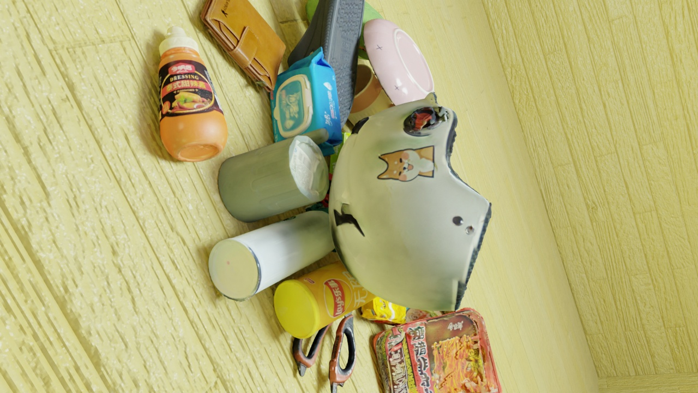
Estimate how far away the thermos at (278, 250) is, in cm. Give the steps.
Edges: (210, 278), (331, 236)
Physical size parallel to the image plane ≈ 15.8 cm
Size in the image = √((331 − 210)² + (278 − 236)²) = 128 px
Focal length ≈ 500 px
Depth = focal length × physical size ÷ size in the image = 500 × 15.8 ÷ 128 = 61.7 cm
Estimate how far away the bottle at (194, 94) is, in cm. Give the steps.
Edges: (182, 28), (183, 161)
Physical size parallel to the image plane ≈ 14.0 cm
Size in the image = √((183 − 182)² + (161 − 28)²) = 133 px
Depth = focal length × physical size ÷ size in the image = 500 × 14.0 ÷ 133 = 52.6 cm
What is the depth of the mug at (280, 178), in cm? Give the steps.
Edges: (220, 197), (327, 163)
Physical size parallel to the image plane ≈ 13.4 cm
Size in the image = √((327 − 220)² + (197 − 163)²) = 112 px
Depth = focal length × physical size ÷ size in the image = 500 × 13.4 ÷ 112 = 59.8 cm
